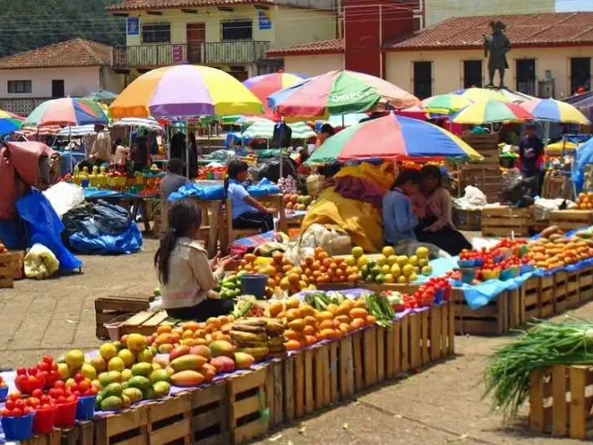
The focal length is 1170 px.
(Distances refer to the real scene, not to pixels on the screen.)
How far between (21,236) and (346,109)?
4725mm

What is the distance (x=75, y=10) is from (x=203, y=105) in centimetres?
6529

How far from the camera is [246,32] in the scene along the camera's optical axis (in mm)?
53119

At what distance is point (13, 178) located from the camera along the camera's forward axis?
45.4 ft

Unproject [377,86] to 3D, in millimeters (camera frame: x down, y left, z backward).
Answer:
(-1893, -1123, -16331)

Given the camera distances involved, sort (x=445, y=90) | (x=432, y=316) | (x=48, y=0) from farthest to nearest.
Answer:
(x=48, y=0), (x=445, y=90), (x=432, y=316)

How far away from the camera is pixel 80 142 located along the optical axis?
38793 millimetres

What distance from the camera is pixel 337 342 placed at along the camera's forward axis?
731 centimetres

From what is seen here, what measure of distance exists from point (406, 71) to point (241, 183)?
31989 millimetres

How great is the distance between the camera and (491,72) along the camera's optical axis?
111 ft

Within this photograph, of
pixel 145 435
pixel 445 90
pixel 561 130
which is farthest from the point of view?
pixel 445 90

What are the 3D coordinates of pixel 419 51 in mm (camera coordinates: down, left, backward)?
(-6573, -4733, -45045)

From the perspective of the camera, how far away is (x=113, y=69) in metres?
56.0

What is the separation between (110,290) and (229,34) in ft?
138

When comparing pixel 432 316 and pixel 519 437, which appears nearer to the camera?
pixel 519 437

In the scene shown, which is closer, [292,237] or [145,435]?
[145,435]

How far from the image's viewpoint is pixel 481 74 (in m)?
44.3

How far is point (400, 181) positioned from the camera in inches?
480

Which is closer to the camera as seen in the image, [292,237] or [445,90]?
[292,237]

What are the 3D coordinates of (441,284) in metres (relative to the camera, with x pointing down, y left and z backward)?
(0.46, -1.07, -8.70)

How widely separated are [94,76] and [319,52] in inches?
543

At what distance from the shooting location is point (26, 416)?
5.10 m

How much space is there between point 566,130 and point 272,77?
1829 cm
